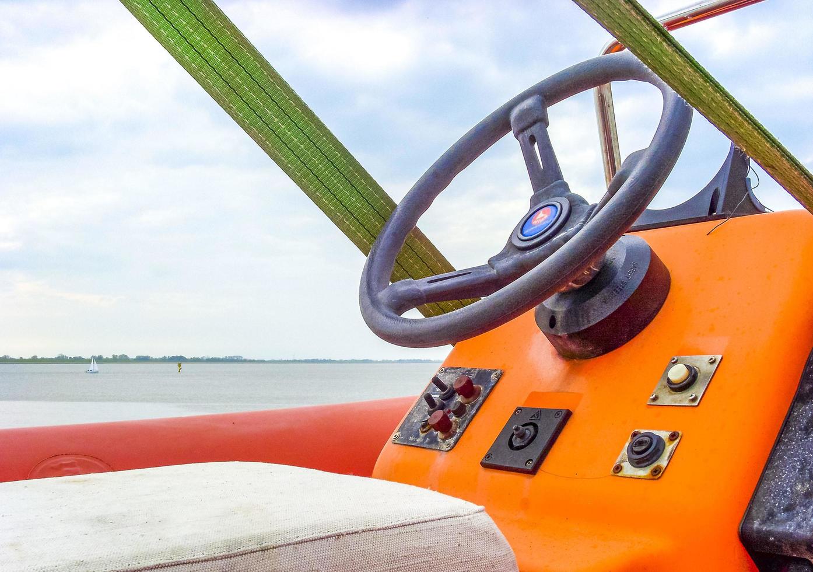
which is bigger between the metal control panel plate seen at (462, 421) and the black steering wheel grip seen at (518, 260) Answer: The black steering wheel grip.
